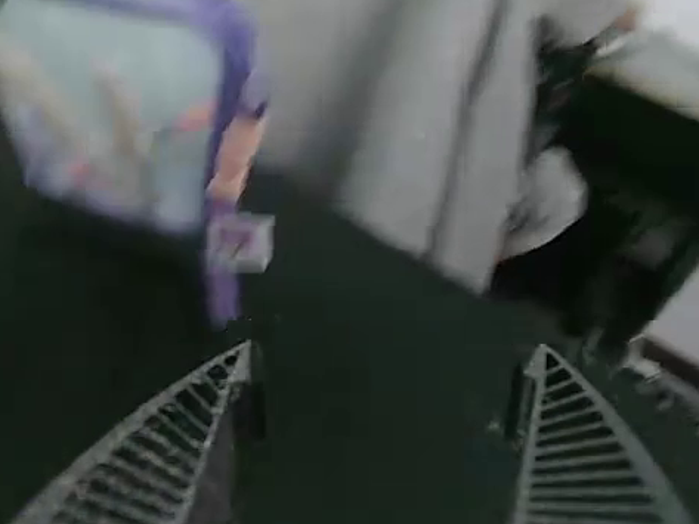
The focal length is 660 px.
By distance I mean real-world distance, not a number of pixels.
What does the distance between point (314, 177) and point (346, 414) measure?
46.2 centimetres

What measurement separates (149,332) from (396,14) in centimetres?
45.1

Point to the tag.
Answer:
[237,242]

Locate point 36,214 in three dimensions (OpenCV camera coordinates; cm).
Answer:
(-18.7, -2.8, 39.3)

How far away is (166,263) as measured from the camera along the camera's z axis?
0.403m

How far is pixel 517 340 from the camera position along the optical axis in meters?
0.464

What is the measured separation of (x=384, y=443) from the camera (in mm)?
363

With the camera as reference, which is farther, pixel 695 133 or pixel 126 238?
pixel 695 133

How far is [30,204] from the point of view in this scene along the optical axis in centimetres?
39.7

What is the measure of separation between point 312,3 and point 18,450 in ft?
1.775

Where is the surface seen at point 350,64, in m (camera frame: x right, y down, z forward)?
(0.002, -0.211, 0.706)

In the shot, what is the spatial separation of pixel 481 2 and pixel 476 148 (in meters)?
0.154

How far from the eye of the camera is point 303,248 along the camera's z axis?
452mm

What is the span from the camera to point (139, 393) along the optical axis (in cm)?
33.3

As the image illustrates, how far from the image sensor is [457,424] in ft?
1.280

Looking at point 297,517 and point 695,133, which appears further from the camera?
point 695,133

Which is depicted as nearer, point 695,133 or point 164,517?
point 164,517

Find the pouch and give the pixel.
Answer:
[108, 89]

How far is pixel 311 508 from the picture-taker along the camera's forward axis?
32.2cm
